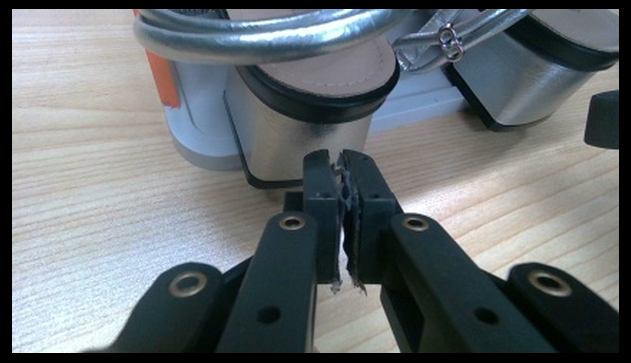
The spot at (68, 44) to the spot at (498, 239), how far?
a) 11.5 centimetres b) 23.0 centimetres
b
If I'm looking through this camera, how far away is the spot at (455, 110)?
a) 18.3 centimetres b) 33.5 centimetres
a
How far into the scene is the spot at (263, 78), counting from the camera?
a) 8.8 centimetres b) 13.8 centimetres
a
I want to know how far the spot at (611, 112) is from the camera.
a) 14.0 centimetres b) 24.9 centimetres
a
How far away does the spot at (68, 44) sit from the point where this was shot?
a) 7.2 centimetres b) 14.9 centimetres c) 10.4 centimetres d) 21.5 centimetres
b
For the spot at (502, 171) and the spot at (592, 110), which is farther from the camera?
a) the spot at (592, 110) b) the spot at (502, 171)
b
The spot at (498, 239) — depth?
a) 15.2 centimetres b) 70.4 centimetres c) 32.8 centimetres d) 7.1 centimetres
a
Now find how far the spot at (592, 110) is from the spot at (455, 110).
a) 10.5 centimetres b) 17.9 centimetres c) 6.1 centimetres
c
